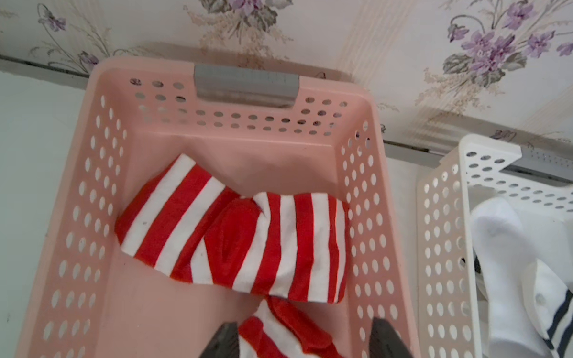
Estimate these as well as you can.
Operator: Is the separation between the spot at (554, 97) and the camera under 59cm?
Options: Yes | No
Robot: Yes
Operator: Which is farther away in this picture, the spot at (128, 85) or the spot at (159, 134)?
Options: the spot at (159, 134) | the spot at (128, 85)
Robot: the spot at (159, 134)
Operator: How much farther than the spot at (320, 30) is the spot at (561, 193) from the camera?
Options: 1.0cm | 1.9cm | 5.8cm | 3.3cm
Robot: 5.8cm
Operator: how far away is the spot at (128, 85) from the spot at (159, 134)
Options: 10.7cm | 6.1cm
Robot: 6.1cm
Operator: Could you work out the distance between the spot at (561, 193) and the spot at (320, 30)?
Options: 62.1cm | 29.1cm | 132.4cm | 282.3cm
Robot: 29.1cm
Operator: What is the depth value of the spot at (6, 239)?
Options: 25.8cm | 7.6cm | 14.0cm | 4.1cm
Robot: 25.8cm
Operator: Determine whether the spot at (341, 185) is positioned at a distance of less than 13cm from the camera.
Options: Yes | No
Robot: No
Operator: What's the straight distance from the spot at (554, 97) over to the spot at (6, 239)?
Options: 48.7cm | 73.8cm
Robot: 48.7cm
